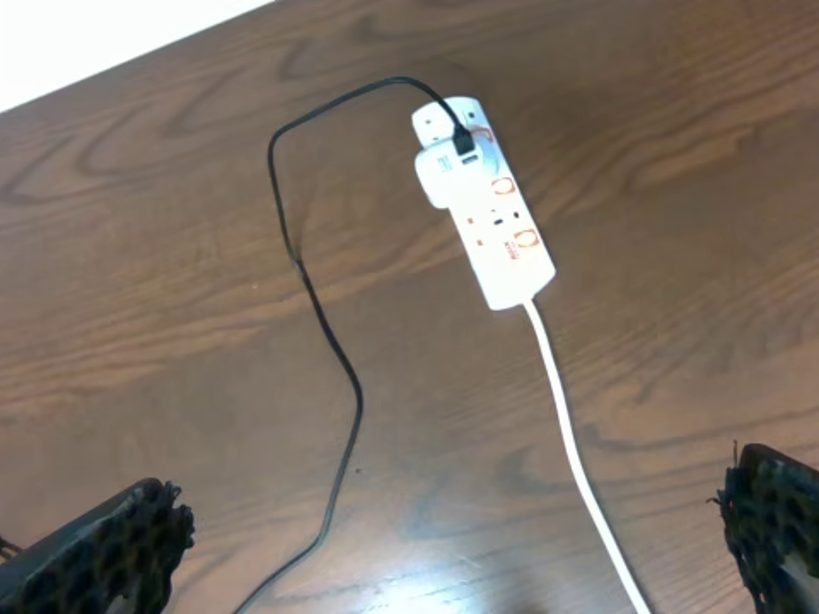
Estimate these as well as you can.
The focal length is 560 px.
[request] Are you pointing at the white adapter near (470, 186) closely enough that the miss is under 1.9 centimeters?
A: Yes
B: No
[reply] B
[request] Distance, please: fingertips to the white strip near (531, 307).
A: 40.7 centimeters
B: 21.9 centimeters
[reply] A
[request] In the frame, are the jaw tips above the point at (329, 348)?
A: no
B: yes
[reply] A
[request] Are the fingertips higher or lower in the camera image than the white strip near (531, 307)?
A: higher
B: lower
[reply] B
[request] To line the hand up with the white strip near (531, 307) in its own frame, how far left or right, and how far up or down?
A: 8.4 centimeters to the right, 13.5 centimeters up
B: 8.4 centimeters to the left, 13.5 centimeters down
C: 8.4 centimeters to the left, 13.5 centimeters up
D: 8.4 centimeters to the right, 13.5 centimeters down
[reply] D
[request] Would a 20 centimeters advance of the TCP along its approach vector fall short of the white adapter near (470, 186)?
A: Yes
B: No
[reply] A
